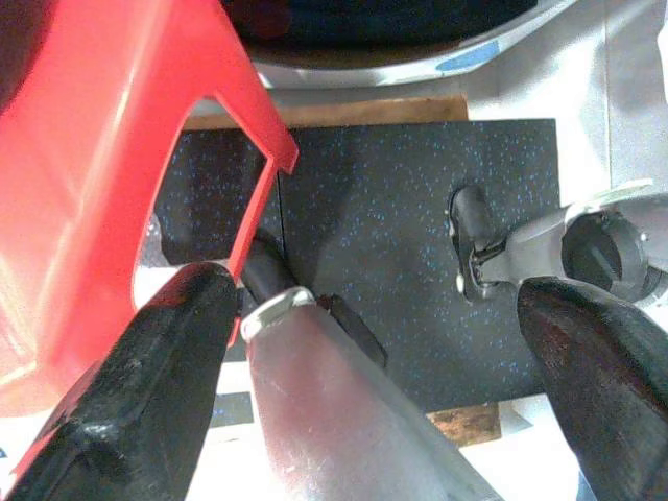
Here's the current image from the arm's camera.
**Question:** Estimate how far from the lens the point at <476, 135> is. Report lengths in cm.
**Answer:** about 69.4 cm

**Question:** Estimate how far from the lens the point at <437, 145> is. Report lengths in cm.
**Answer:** about 68.5 cm

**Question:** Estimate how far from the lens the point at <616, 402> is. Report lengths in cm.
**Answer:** about 6.7 cm

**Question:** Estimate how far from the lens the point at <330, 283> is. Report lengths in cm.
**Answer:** about 67.7 cm

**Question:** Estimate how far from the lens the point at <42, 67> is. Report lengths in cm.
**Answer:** about 19.0 cm

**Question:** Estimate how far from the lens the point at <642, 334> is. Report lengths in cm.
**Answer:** about 6.6 cm

